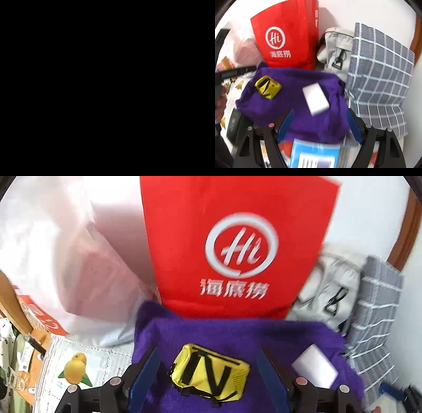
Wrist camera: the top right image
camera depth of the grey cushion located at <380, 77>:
16.6 centimeters
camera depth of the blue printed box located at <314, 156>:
10.1 centimeters
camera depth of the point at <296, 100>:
23.8 centimeters
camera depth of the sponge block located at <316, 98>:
20.6 centimeters
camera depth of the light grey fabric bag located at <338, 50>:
22.2 centimeters
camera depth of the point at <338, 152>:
10.4 centimeters
